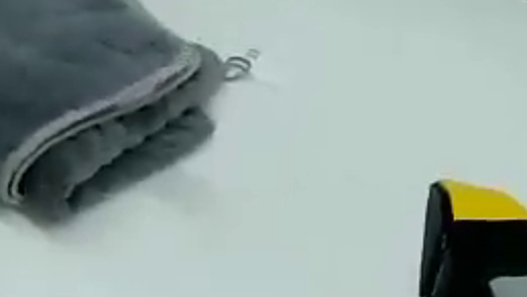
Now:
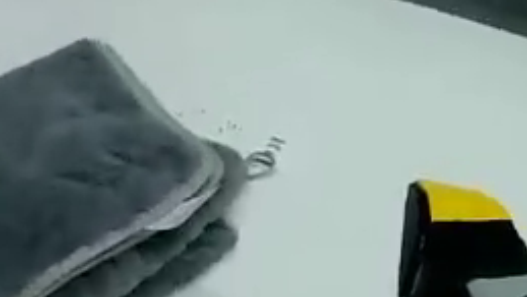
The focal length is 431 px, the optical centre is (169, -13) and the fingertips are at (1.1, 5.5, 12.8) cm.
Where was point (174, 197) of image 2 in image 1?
[155, 76]
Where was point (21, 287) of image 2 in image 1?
[11, 150]
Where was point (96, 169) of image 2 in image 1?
[85, 53]
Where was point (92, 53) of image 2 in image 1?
out of view
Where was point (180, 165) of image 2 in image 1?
[161, 55]
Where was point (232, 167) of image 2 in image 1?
[211, 64]
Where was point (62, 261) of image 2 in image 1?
[50, 123]
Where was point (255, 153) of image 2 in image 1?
[233, 58]
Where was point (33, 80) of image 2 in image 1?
out of view
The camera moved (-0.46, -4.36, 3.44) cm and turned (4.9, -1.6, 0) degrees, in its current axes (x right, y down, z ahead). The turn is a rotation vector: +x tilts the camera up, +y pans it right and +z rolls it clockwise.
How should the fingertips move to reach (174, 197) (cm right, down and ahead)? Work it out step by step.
Same point in image 1: (155, 76)
Lens distortion: too large to triangulate
Depth: about 22.9 cm
Right of the camera: about 0.3 cm
Down from the camera: about 12.2 cm
Offset = (right, down, depth) - fingertips = (0.3, 12.2, 22.9) - (1.1, 5.5, 12.8) = (-0.8, 6.7, 10.1) cm
Would closing now pinch that exact spot? no
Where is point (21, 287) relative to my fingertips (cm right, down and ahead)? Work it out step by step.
Same point in image 1: (11, 150)
Lens distortion: too large to triangulate
Depth: about 16.4 cm
Right of the camera: about -7.2 cm
Down from the camera: about 14.7 cm
Offset = (right, down, depth) - fingertips = (-7.2, 14.7, 16.4) - (1.1, 5.5, 12.8) = (-8.3, 9.2, 3.6) cm
Would closing now pinch that exact spot? no
